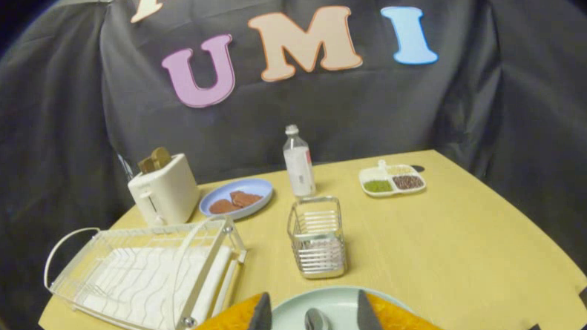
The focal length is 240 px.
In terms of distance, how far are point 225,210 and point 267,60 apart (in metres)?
0.61

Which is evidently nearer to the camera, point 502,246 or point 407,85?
point 502,246

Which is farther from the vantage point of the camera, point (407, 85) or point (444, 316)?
point (407, 85)

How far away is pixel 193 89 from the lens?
862 millimetres

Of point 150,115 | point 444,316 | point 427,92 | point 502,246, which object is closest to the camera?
point 444,316

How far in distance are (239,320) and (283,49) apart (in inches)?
35.60

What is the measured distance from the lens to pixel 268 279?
0.35m

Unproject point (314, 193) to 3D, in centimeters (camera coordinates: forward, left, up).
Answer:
(61.1, -5.2, -8.1)

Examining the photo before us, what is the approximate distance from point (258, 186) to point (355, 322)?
52.1 cm

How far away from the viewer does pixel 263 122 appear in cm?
89.3

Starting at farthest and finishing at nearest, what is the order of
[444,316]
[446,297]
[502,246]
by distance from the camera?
[502,246], [446,297], [444,316]

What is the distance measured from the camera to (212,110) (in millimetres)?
886

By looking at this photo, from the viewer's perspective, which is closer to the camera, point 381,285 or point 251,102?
point 381,285

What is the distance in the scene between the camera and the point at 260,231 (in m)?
0.50

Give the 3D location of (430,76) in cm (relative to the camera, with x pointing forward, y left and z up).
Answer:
(75.2, -49.1, 40.8)

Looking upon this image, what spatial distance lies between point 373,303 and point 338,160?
822 millimetres

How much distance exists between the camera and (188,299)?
225 millimetres

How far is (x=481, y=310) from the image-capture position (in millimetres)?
184

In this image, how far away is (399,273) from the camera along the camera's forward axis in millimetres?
301

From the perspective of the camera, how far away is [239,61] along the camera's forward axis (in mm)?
818

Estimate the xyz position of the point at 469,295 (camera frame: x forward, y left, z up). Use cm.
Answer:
(21.6, -23.5, -19.2)

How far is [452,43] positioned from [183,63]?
104.3cm

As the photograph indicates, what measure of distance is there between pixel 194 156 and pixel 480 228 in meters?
0.99
